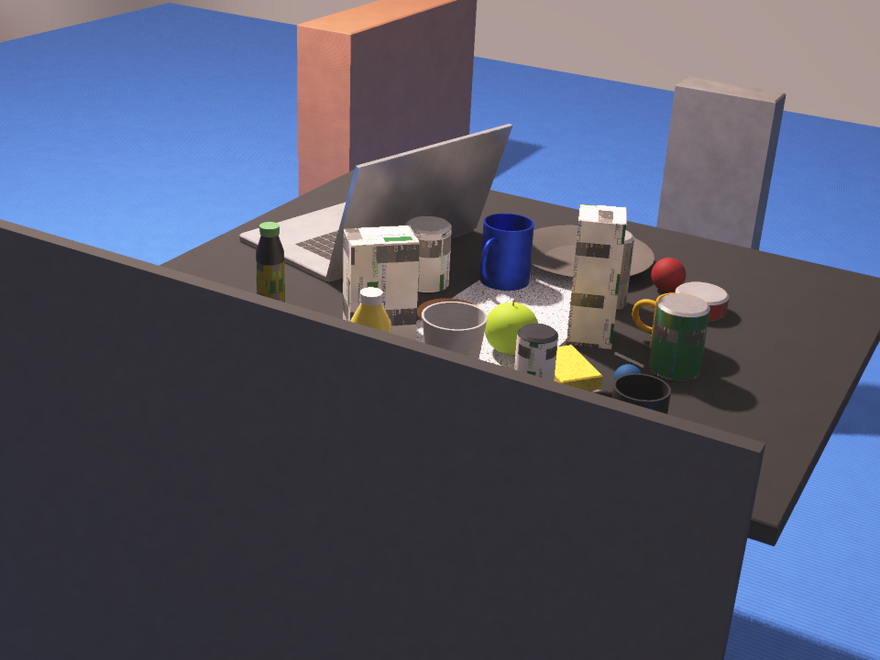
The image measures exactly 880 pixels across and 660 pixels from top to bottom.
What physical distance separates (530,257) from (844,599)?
3.787ft

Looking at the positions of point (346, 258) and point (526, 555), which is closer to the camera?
point (526, 555)

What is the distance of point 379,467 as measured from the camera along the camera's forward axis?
4.366 feet

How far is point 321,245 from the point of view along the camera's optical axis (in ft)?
6.858

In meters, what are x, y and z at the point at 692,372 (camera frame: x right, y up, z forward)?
(0.361, -0.061, 1.721)

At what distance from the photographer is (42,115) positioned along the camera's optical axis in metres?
5.397

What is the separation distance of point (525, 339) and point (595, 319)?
0.284m

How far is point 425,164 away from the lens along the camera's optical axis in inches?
77.23

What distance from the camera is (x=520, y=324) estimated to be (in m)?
1.738

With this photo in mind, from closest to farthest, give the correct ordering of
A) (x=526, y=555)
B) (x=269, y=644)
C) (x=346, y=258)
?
(x=526, y=555)
(x=269, y=644)
(x=346, y=258)

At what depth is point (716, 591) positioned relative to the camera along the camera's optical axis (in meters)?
1.174

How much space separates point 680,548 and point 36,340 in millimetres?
857

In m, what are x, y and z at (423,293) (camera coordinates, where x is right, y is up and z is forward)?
(-0.026, 0.059, 1.957)

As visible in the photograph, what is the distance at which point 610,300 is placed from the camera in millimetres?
1775

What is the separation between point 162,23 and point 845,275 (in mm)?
5788

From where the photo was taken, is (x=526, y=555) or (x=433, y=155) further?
(x=433, y=155)

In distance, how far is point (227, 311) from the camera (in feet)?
4.442

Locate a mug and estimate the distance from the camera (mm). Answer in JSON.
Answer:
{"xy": [506, 251], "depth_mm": 1953}

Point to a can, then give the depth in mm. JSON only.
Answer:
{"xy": [433, 253], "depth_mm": 1924}
